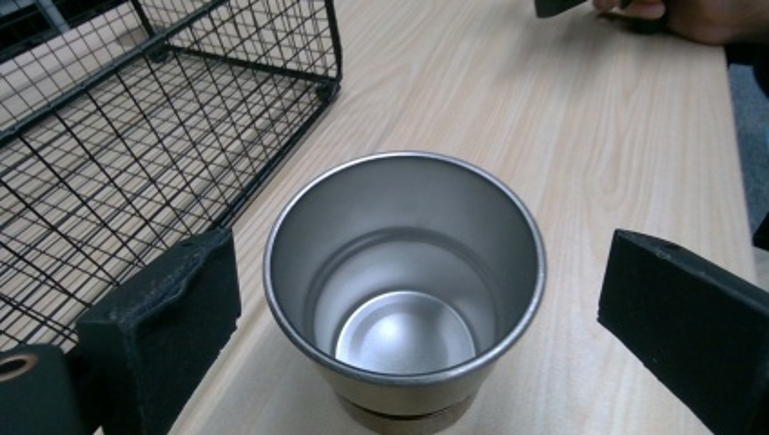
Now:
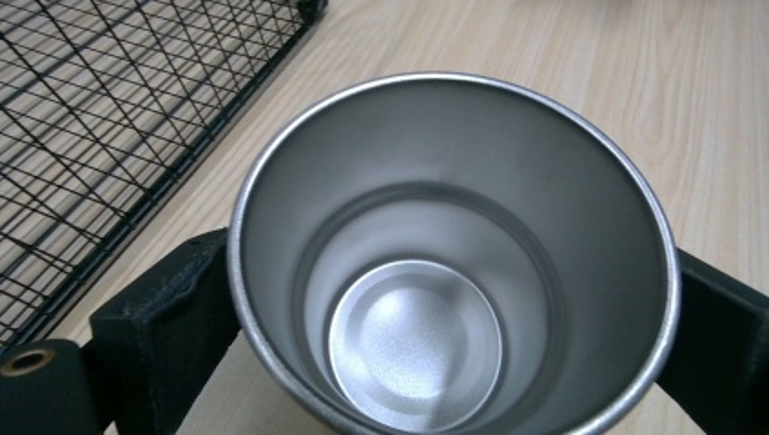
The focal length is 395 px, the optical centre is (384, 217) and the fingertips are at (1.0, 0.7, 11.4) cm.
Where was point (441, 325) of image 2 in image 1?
[425, 341]
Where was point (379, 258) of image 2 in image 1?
[375, 290]
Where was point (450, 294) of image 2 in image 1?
[431, 316]
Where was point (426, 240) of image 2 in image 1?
[410, 274]
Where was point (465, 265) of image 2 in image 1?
[441, 292]
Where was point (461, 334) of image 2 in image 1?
[441, 347]
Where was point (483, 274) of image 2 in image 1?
[455, 297]
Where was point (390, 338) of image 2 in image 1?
[385, 353]
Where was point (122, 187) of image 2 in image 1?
[177, 238]
